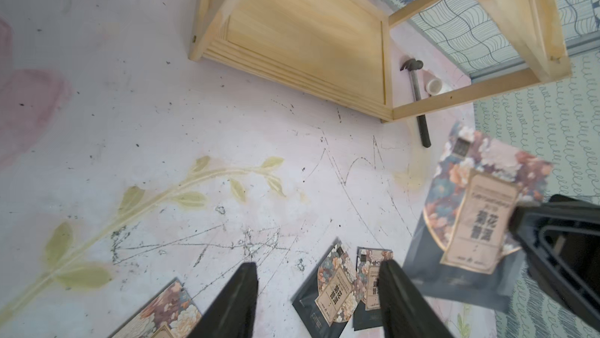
Prompt: How far away is the black packet at 324,334 from the hand's fingertips? Tell me briefly.
Response: The distance separating the black packet at 324,334 from the fingertips is 25.0 centimetres.

